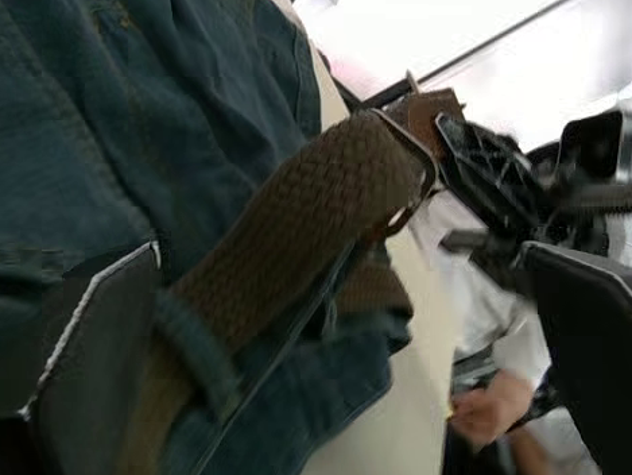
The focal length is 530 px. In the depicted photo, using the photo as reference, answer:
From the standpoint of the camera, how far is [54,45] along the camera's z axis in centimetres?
18.2

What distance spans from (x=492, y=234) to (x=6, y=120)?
0.752 feet

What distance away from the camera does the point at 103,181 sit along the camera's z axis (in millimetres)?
180

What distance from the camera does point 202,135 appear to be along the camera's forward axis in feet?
0.817

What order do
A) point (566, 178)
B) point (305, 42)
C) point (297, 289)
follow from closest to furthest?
point (297, 289), point (566, 178), point (305, 42)

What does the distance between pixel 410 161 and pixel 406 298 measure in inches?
6.75

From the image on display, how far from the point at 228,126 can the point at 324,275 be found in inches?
6.09

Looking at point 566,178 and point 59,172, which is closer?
point 59,172

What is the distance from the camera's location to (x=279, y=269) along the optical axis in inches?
5.77

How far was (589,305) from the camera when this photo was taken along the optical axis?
0.265ft

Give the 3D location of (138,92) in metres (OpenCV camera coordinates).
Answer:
(-0.073, -0.060, 0.215)

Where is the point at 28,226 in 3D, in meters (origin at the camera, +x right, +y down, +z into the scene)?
(-0.077, -0.003, 0.139)

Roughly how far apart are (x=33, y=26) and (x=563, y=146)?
26.9 cm

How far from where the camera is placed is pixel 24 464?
0.058 metres

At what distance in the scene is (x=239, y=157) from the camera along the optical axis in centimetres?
28.0

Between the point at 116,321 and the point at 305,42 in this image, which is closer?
the point at 116,321

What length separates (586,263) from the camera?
0.085 metres

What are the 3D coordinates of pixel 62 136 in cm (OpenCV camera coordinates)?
(-8.3, -3.3, 17.1)

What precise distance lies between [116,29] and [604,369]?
0.218 metres

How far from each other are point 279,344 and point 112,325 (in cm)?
8.1

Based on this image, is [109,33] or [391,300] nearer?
[109,33]

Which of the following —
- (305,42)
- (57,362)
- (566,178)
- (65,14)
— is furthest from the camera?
(305,42)

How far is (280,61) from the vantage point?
443mm
